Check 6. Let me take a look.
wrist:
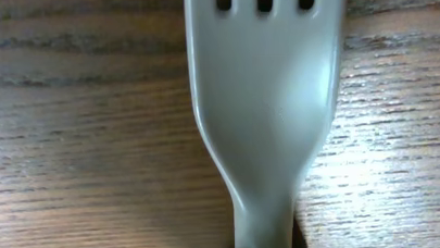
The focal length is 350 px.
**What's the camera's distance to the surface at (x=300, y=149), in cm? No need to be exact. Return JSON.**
{"value_cm": 6}

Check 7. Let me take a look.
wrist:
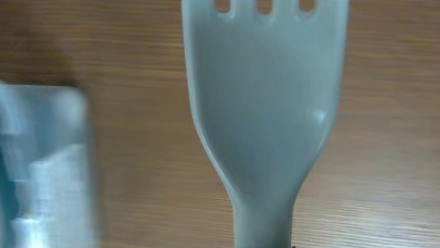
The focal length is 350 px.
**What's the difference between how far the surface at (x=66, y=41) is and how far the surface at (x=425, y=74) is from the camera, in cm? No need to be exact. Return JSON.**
{"value_cm": 4}

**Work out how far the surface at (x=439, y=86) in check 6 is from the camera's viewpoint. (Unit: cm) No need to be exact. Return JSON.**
{"value_cm": 6}

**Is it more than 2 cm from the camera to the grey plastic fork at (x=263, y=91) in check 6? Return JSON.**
{"value": true}

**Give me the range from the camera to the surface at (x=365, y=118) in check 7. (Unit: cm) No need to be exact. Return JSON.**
{"value_cm": 26}

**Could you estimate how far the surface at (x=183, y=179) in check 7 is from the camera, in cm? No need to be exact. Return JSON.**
{"value_cm": 29}

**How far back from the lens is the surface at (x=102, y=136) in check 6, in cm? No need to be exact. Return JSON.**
{"value_cm": 8}

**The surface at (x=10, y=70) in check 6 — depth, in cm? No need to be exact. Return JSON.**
{"value_cm": 7}

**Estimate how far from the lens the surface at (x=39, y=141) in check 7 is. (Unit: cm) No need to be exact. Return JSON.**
{"value_cm": 23}

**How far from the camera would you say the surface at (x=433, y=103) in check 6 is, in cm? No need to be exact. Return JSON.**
{"value_cm": 7}

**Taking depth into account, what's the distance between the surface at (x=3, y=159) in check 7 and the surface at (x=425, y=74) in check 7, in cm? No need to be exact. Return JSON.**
{"value_cm": 31}

